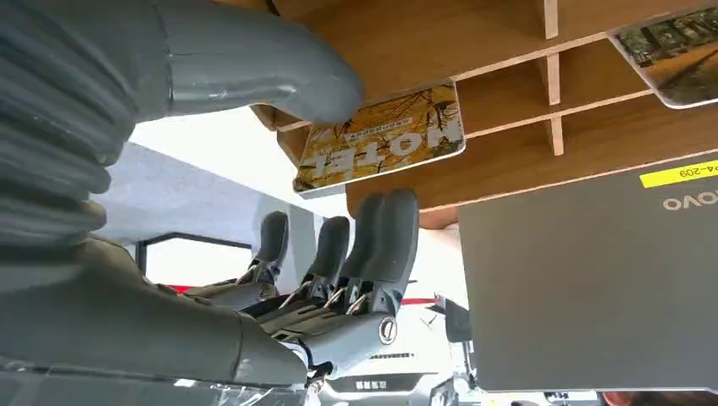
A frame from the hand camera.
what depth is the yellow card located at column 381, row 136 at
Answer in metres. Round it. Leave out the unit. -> 0.12
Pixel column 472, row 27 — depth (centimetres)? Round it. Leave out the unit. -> 12
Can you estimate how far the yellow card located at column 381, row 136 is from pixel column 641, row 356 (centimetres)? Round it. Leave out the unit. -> 24
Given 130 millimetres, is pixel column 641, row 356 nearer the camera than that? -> No
